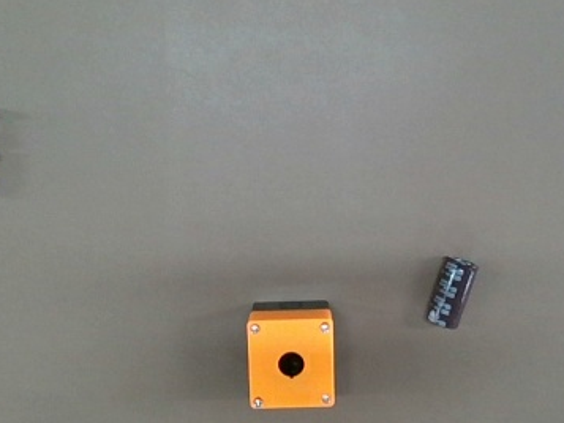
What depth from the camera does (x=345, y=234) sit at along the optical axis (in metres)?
0.56

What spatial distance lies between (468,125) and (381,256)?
142 mm

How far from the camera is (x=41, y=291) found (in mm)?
575

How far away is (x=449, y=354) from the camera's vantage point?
57.1 cm

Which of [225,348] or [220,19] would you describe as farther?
[225,348]

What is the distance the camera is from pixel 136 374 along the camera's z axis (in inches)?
22.91

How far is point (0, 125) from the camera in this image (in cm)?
55.8

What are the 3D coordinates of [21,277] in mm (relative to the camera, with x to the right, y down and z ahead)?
(-240, 61, 574)

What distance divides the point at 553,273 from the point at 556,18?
0.23 meters

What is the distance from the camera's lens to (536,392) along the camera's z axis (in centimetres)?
57.3

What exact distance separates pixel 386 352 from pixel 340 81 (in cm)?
25.6

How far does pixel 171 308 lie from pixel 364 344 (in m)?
0.18

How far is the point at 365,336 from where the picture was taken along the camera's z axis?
572 millimetres

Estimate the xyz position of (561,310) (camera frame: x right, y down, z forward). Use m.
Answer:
(0.265, 0.094, 0.563)

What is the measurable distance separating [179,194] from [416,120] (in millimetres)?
224

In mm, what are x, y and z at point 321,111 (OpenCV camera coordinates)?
(36, -89, 548)

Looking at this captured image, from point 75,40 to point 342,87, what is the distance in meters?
0.24

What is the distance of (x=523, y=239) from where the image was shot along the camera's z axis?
55.6 centimetres

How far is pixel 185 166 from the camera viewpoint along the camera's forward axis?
21.94 inches
